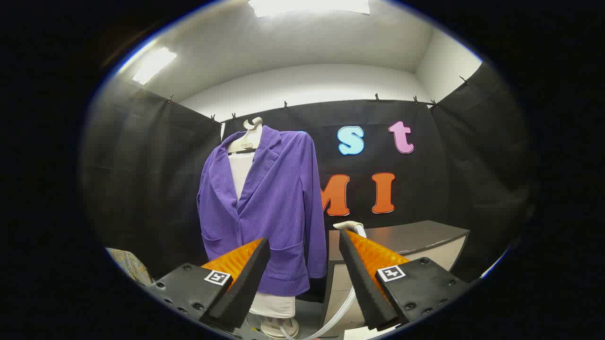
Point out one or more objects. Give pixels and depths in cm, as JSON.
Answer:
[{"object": "purple jacket", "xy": [274, 207], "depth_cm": 40.8}]

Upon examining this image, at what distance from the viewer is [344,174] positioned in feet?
3.378

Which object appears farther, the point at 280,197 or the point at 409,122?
the point at 409,122

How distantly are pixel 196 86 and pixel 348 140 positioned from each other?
3.198 m

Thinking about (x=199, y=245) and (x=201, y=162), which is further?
(x=201, y=162)

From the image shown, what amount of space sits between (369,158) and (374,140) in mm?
167

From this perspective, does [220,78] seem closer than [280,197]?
No

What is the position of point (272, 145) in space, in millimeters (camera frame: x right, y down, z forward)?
(-106, -109, 456)

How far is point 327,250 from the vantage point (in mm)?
469

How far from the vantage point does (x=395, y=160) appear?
3.159 feet

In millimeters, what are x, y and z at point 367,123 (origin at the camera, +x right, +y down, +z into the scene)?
(461, -451, 1041)

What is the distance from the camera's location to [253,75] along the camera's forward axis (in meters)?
1.913

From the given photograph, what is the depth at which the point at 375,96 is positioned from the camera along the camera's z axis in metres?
1.099

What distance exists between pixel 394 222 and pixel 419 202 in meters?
0.245

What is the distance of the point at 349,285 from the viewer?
338 millimetres

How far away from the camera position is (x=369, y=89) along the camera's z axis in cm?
151.0

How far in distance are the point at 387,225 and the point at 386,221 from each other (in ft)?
0.129

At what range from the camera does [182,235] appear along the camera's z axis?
74.7 centimetres
